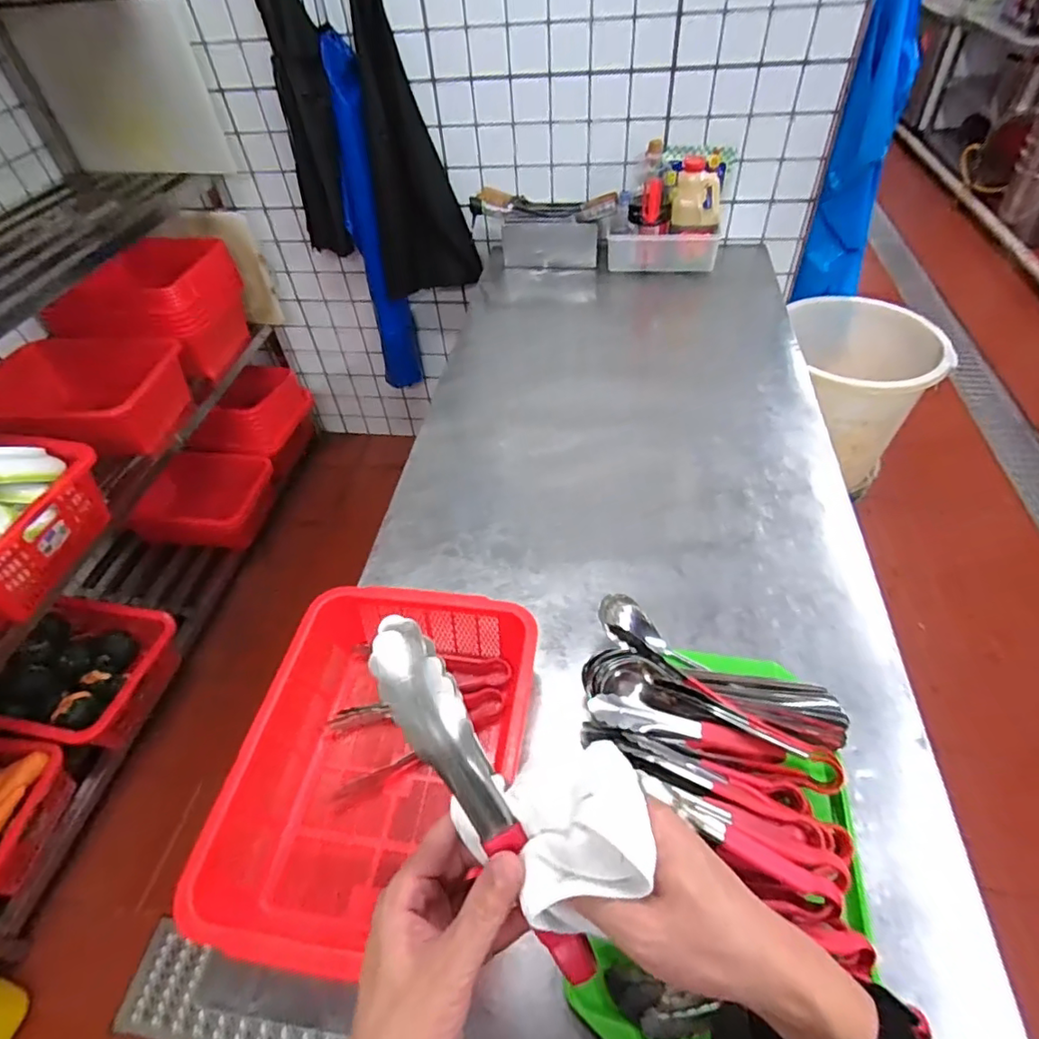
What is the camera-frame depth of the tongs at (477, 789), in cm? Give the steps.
Edge pixels: (380, 623), (583, 982)
Physical span across the view: about 22.6 cm
Span in the image = sqrt((583 - 380)^2 + (982 - 623)^2) = 412 px
Focal length: about 580 px
Distance = focal length * physical span / span in the image = 580 * 22.6 / 412 = 31.8 cm
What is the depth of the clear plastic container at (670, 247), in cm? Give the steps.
Edge pixels: (606, 237), (717, 255)
Physical span across the view: about 30.1 cm
Span in the image = sqrt((717 - 606)^2 + (255 - 237)^2) = 112 px
Distance = focal length * physical span / span in the image = 580 * 30.1 / 112 = 155.9 cm
